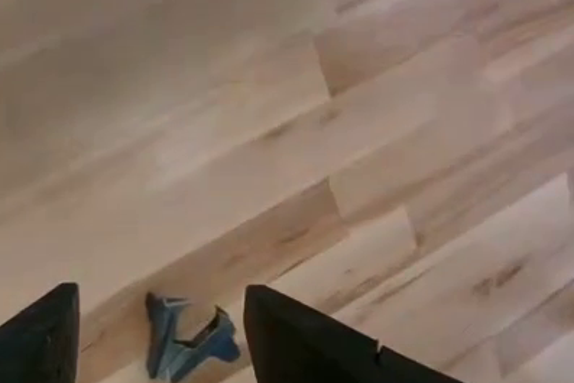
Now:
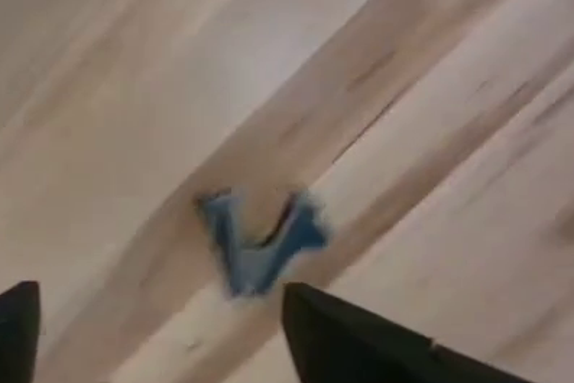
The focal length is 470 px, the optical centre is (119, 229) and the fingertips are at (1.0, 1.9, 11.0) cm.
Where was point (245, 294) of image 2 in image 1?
[161, 378]
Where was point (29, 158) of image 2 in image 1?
[30, 223]
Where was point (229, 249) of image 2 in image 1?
[168, 338]
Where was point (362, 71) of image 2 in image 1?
[285, 236]
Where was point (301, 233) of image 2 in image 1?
[220, 344]
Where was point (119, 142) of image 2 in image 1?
[106, 233]
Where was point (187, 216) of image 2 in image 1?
[137, 304]
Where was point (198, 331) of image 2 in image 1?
out of view
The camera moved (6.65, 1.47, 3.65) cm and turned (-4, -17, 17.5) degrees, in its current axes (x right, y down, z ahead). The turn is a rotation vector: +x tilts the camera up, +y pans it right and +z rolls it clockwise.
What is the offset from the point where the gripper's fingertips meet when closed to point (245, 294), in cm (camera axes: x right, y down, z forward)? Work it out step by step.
Match in image 1: (161, 378)
Lens distortion: small
With the camera's turn undone = (161, 378) rotated by (4, 17, -17.5) degrees = (348, 311)
Disparity in x = 348 - 245 = 103 px
Pixels from centre = 348 - 119 = 229 px
Depth = (focal length * move right - pixels from centre * move ahead) / disparity = (470 * 6.65 - 229 * 3.65) / 103 = (3125.5 - 835.85) / 103 = 2289.65 / 103 = 22.2 cm
Right of the camera = (x - centre x) * depth / focal length = (245 - 119) * 22.2 / 470 = 6.0 cm
Down from the camera = (y - centre y) * depth / focal length = (294 - 229) * 22.2 / 470 = 3.1 cm
From the fingertips = (right, down, depth) - fingertips = (6.0, 3.1, 22.2) - (1.0, 1.9, 11.0) = (5.0, 1.2, 11.2) cm
Would closing now pinch that exact spot? no
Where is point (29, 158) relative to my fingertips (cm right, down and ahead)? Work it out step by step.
Match in image 1: (30, 223)
Lens distortion: small
With the camera's turn undone = (30, 223) rotated by (4, 17, -17.5) degrees = (166, 196)
Disparity in x = 166 - 29 = 137 px
Pixels from centre = 166 - 119 = 47 px
Depth = (focal length * move right - pixels from centre * move ahead) / disparity = (470 * 6.65 - 47 * 3.65) / 137 = (3125.5 - 171.55) / 137 = 2953.95 / 137 = 21.6 cm
Right of the camera = (x - centre x) * depth / focal length = (29 - 119) * 21.6 / 470 = -4.1 cm
Down from the camera = (y - centre y) * depth / focal length = (158 - 229) * 21.6 / 470 = -3.3 cm
From the fingertips = (right, down, depth) - fingertips = (-4.1, -3.3, 21.6) - (1.0, 1.9, 11.0) = (-5.1, -5.2, 10.6) cm
Would closing now pinch that exact spot? no
